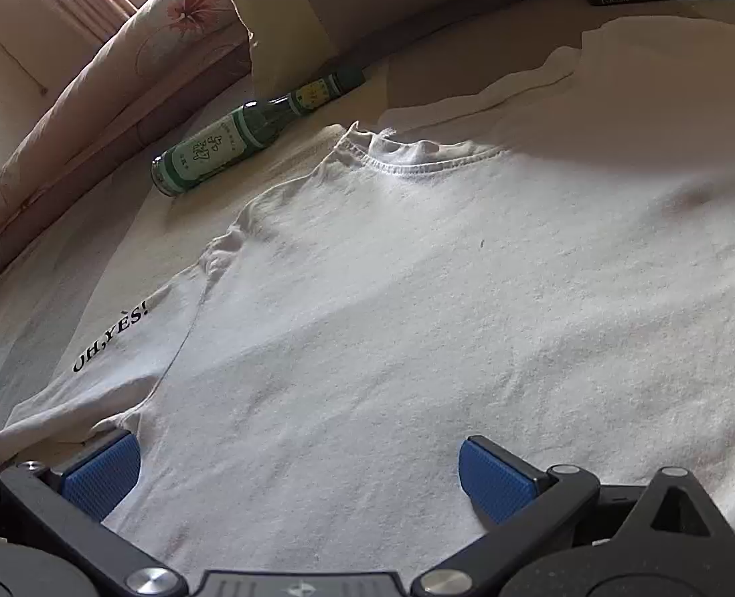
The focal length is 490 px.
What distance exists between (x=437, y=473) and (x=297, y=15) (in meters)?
0.43

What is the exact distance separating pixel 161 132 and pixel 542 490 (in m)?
0.88

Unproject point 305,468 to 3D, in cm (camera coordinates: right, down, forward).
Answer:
(-2.4, 6.8, 19.1)

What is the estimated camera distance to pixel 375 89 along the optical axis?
397 mm

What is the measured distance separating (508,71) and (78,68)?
2717 millimetres

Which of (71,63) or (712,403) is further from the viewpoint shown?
(71,63)

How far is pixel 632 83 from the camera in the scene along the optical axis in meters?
0.22

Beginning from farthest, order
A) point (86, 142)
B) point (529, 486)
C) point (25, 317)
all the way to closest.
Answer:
point (86, 142) → point (25, 317) → point (529, 486)

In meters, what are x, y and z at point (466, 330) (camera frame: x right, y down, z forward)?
(0.039, 0.012, 0.192)

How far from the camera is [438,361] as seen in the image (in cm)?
19.0

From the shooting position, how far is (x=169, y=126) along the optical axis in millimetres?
790

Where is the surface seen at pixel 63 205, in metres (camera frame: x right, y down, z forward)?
(-0.650, -0.213, 0.927)

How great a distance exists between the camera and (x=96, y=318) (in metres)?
0.42

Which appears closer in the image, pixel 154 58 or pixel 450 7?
pixel 450 7

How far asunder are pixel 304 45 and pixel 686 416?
0.45 m

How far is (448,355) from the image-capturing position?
0.19 meters

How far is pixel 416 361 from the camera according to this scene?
0.20 m

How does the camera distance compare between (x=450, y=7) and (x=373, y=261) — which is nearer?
(x=373, y=261)

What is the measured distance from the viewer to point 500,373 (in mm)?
171

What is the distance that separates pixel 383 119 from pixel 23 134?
7.963ft

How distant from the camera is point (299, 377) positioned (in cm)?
22.7

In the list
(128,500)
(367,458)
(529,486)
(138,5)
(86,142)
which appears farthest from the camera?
(138,5)

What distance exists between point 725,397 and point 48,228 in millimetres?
1220
